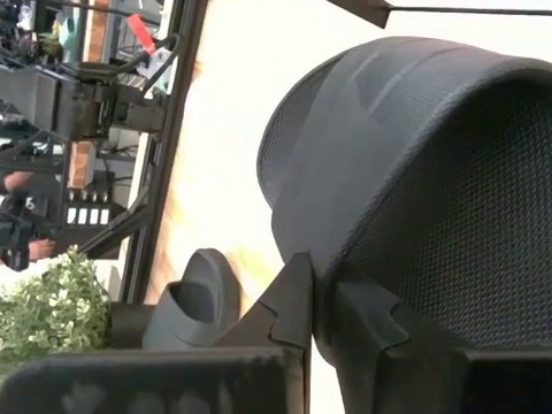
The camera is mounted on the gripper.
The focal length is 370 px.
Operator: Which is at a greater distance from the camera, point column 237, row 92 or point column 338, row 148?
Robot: point column 237, row 92
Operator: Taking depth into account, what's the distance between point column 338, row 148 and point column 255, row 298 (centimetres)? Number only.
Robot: 25.3
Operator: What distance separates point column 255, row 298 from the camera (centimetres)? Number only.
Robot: 33.2
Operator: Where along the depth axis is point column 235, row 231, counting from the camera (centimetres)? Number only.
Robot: 36.7
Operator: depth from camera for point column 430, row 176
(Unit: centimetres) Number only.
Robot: 12.1
